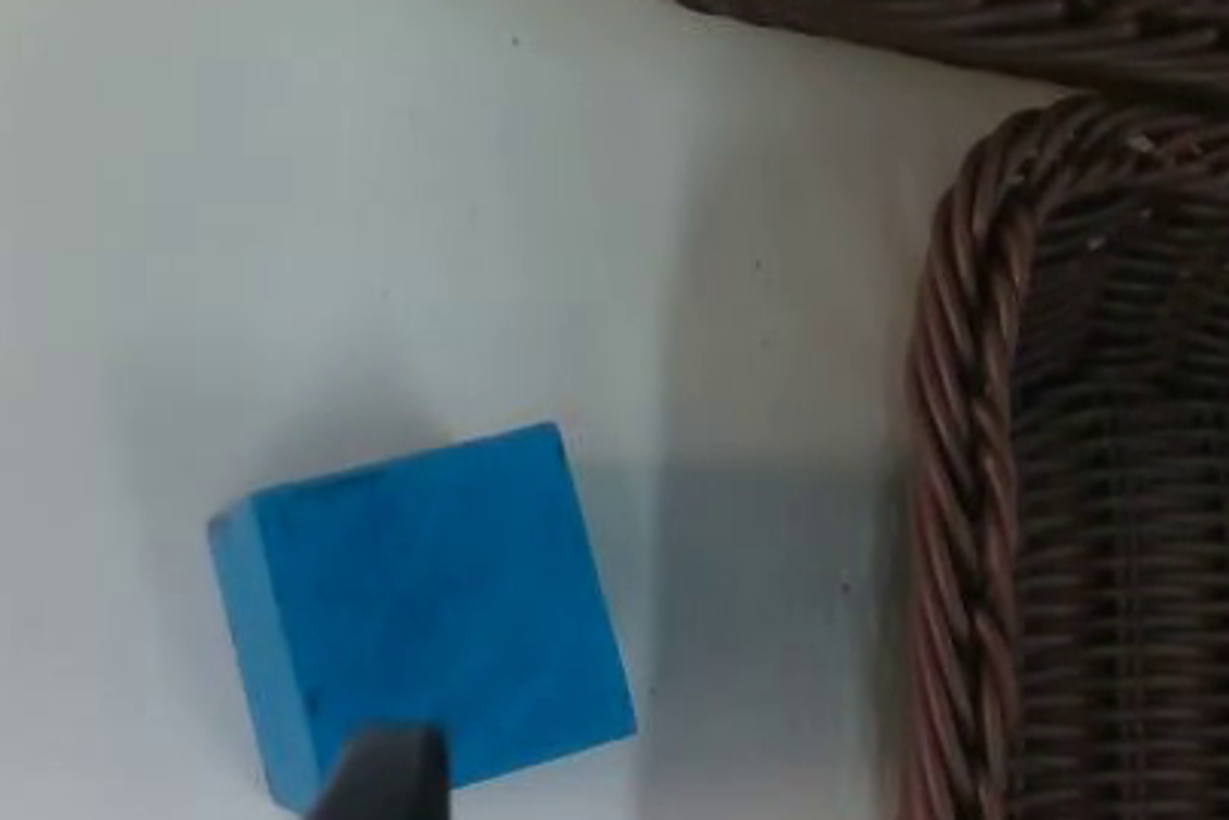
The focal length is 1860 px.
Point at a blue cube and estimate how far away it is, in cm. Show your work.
Pixel: (416, 589)
Endpoints: (242, 666), (595, 580)
Size in pixels = √((595 - 242)² + (666 - 580)²) = 363 px
Actual size ≈ 5.9 cm
Distance from the camera = focal length · actual size / size in pixels = 1860 · 5.9 / 363 = 30.2 cm
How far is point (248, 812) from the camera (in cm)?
30.9
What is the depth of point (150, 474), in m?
0.315
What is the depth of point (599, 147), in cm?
35.2
